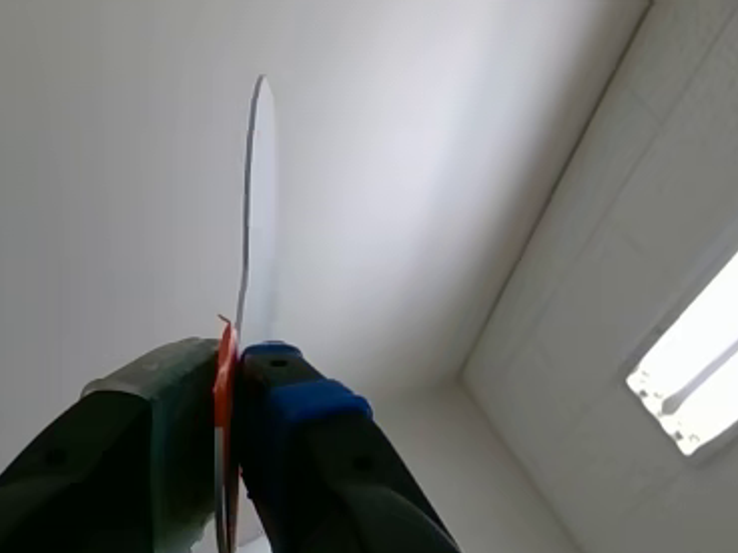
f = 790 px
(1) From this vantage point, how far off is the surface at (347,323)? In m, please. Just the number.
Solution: 2.051
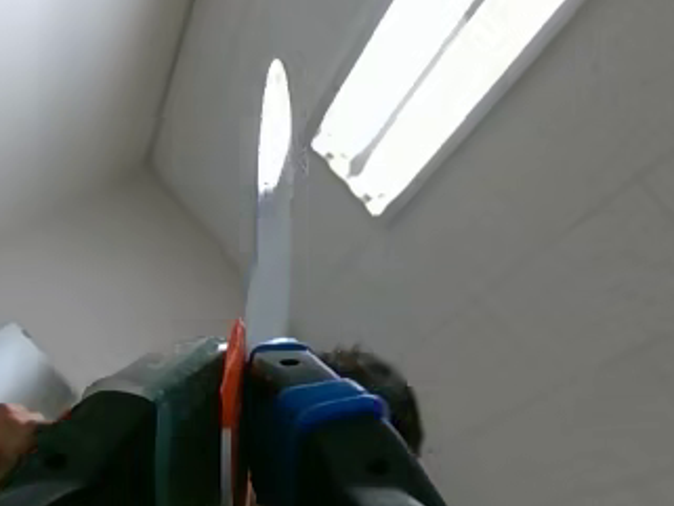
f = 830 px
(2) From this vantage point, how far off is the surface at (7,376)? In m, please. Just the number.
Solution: 2.354
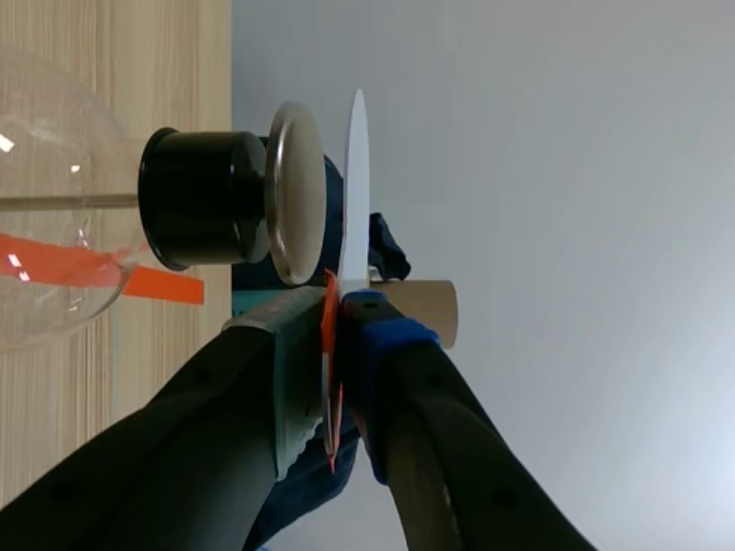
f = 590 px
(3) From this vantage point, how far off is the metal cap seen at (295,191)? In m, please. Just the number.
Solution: 0.154
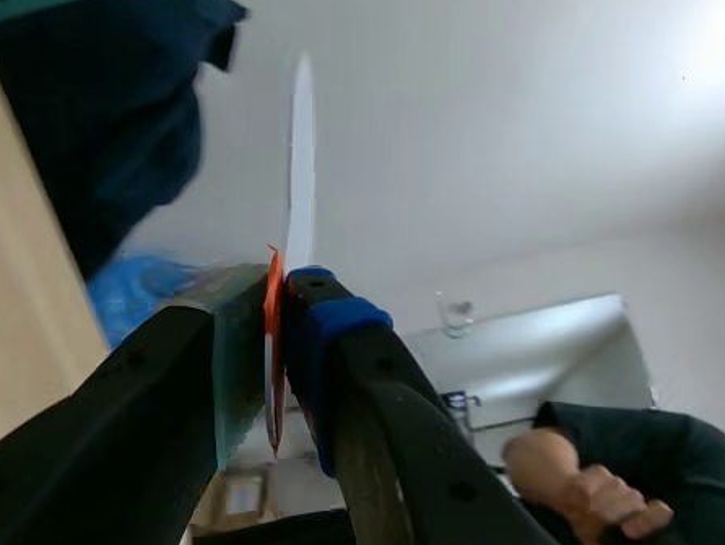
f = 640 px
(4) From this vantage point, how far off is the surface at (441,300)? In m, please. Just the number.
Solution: 2.508
